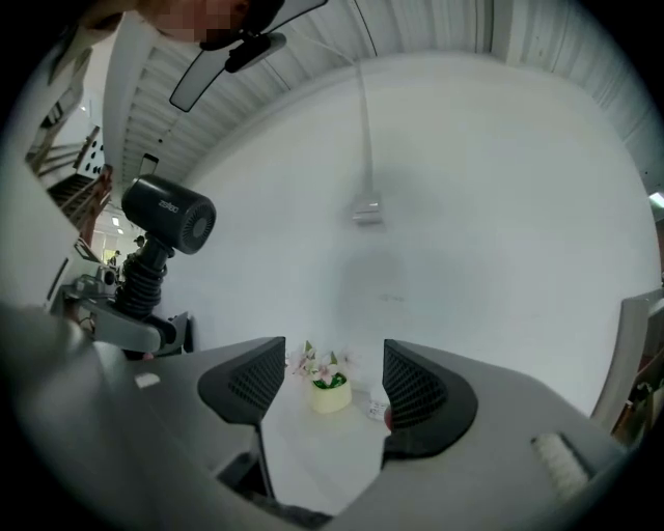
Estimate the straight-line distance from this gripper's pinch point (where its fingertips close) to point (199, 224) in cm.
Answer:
19.5

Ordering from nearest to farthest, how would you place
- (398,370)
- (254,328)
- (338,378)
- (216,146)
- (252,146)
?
(398,370) < (338,378) < (254,328) < (252,146) < (216,146)

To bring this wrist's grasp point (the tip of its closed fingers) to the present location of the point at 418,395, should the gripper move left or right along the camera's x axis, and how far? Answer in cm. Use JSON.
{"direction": "right", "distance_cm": 4.6}

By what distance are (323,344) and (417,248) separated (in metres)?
0.425

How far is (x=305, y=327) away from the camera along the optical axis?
0.524m

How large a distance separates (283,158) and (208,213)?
0.699m

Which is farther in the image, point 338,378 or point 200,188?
point 200,188

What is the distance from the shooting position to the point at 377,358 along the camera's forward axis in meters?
0.415

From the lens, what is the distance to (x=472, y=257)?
0.346 metres

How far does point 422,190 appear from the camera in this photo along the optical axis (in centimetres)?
41.6

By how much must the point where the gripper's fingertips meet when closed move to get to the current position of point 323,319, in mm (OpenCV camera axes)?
(-32, 138, 394)

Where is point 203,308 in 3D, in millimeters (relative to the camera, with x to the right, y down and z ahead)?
(-883, 310, 851)

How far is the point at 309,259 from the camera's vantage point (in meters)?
0.546

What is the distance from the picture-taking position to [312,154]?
23.77 inches

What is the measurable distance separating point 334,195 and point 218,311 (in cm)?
88.7

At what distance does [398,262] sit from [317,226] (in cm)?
30.0

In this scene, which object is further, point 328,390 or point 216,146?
point 216,146

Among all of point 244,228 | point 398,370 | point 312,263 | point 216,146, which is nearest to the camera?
point 398,370

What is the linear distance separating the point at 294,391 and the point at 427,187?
755mm

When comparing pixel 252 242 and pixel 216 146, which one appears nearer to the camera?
pixel 252 242

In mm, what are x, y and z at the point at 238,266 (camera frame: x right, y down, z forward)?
(-489, 17, 717)

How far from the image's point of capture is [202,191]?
1.112 m

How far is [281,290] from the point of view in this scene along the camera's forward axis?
583 mm

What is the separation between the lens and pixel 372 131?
502 mm

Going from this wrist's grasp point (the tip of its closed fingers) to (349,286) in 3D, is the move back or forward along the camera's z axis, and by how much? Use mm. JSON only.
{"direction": "forward", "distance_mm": 372}

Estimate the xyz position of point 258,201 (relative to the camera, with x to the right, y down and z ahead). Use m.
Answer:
(-0.380, -0.304, 0.708)

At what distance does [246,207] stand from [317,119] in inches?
23.34
